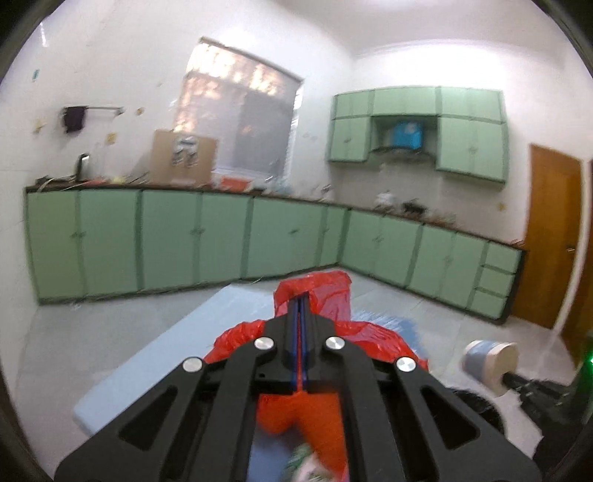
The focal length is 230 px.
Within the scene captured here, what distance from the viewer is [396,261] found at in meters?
2.310

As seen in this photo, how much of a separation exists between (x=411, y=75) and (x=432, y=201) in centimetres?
193.4

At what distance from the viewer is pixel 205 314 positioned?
483mm

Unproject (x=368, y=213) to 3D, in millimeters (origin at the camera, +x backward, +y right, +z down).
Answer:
(-2550, 811, -349)

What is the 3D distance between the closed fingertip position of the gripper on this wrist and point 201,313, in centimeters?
44.4

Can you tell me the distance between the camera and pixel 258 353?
0.073m

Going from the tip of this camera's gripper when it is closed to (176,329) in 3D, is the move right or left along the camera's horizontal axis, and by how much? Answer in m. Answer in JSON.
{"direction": "left", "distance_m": 0.254}

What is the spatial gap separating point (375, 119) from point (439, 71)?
4.374 ft

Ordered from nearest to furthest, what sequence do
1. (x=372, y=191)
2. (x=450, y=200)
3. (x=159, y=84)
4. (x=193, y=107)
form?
(x=159, y=84)
(x=193, y=107)
(x=450, y=200)
(x=372, y=191)

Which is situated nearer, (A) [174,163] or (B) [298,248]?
(A) [174,163]

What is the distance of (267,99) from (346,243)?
6.462 feet

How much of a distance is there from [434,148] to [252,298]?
2879 millimetres

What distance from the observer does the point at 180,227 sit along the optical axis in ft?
4.701

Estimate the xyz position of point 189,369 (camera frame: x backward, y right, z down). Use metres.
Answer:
(-0.063, -0.037, 0.043)

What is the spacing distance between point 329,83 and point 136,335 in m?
3.629

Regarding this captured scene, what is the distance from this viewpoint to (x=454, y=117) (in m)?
1.767

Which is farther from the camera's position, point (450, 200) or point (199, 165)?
point (450, 200)

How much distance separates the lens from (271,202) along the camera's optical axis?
1.918m

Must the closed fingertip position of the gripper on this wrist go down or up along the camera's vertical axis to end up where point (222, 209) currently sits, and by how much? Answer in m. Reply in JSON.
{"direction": "up", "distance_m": 0.284}

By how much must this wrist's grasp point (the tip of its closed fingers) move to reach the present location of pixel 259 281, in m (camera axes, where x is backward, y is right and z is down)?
(-1.929, -0.361, 0.315)

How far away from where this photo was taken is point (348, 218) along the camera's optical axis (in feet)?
9.000

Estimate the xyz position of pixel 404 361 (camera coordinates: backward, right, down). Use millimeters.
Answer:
(-66, 37, 42)

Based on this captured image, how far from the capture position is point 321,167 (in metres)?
3.034

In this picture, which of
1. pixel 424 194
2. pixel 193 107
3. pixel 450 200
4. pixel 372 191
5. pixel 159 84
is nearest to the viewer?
pixel 159 84

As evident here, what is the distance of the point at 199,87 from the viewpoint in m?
1.657

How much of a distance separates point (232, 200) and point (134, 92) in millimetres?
1393
